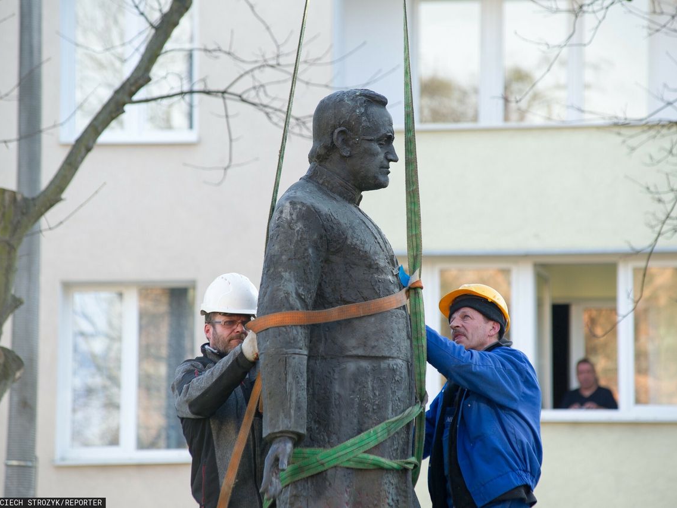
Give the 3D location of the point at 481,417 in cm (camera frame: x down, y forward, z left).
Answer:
(67, 894, -59)

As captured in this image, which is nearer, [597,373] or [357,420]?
[357,420]

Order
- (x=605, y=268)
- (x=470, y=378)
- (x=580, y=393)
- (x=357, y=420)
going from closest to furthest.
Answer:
(x=357, y=420) → (x=470, y=378) → (x=580, y=393) → (x=605, y=268)

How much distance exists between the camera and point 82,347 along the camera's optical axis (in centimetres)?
2334

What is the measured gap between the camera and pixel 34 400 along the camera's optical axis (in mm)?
15160

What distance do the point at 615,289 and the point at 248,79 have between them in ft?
23.1

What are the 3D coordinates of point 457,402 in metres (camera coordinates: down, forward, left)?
(0.63, 9.22, -0.51)

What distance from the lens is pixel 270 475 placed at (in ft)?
21.8

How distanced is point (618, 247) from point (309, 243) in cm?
1534

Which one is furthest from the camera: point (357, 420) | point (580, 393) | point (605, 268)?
point (605, 268)

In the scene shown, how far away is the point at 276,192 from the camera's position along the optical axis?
8.17 m

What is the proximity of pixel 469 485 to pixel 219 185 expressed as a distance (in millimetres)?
14064

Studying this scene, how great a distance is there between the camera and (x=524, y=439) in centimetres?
889

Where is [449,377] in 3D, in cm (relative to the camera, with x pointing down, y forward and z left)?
(49, 864, -44)

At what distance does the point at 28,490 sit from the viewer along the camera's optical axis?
14.9 meters

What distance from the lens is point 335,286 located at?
24.0ft

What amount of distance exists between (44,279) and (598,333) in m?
8.14

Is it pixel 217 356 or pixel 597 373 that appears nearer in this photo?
pixel 217 356

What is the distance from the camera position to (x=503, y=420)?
894 cm

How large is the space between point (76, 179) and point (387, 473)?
626 inches

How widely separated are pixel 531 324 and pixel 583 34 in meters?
3.29

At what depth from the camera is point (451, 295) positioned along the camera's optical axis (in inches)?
381
